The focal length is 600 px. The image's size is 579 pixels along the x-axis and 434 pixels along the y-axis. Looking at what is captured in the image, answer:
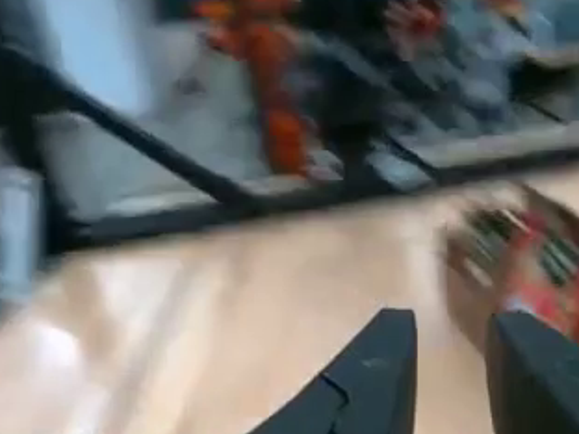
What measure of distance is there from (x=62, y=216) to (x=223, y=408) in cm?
44.0

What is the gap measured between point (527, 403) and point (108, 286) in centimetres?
58.0

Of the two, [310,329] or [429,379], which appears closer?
[429,379]

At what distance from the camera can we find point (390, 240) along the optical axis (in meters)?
0.58

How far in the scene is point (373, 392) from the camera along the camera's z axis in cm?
6.9

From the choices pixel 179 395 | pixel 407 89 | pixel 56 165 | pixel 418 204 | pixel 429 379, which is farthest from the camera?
pixel 56 165

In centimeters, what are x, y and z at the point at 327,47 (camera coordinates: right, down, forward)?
(3.5, -14.8, 52.4)

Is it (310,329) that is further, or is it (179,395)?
(310,329)

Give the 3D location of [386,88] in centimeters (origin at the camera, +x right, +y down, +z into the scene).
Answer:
(8.7, -11.3, 52.0)

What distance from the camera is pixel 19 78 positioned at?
702mm

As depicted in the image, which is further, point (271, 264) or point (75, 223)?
point (75, 223)

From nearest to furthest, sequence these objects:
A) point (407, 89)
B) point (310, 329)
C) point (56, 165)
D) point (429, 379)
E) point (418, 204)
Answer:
point (429, 379) → point (310, 329) → point (407, 89) → point (418, 204) → point (56, 165)

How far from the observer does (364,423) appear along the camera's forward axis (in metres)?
0.06

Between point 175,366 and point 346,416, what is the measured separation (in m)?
0.40

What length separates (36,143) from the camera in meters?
0.72

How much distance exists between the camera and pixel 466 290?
1.317 feet

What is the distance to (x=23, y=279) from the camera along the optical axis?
671 millimetres

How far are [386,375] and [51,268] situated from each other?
0.68m

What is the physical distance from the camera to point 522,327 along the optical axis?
88 mm

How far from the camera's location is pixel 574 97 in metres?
2.48

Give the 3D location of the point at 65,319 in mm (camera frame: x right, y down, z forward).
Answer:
(-191, 91, 564)

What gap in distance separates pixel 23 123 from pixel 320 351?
467 millimetres

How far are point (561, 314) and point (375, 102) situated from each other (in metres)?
0.28
